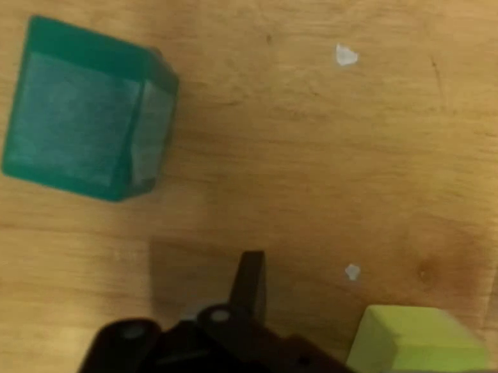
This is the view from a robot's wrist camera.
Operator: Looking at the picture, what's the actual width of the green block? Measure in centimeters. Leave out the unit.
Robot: 4.3
